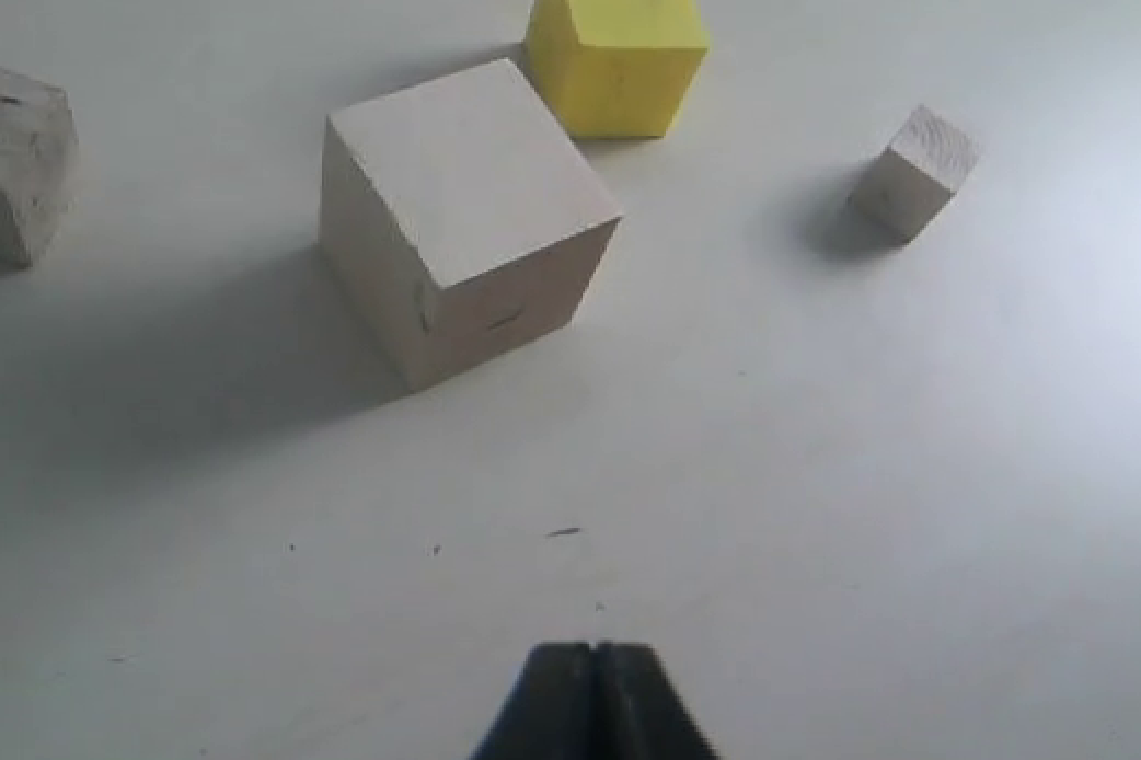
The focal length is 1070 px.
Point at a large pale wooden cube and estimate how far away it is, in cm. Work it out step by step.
Position in the image: (467, 222)
Endpoints: (409, 89), (521, 342)
Size in the image = sqrt((521 - 409)^2 + (342 - 89)^2) = 277 px
Actual size: about 10.6 cm
Depth = focal length * actual size / size in the image = 1070 * 10.6 / 277 = 40.9 cm
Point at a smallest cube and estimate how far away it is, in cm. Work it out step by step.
Position in the image: (929, 158)
Endpoints: (886, 150), (949, 201)
Size in the image = sqrt((949 - 886)^2 + (201 - 150)^2) = 81 px
Actual size: about 3.8 cm
Depth = focal length * actual size / size in the image = 1070 * 3.8 / 81 = 50.2 cm
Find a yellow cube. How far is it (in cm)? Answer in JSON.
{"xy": [618, 38], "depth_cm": 45.8}
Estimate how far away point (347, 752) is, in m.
0.37
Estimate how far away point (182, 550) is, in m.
0.38
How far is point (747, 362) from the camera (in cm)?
48.2
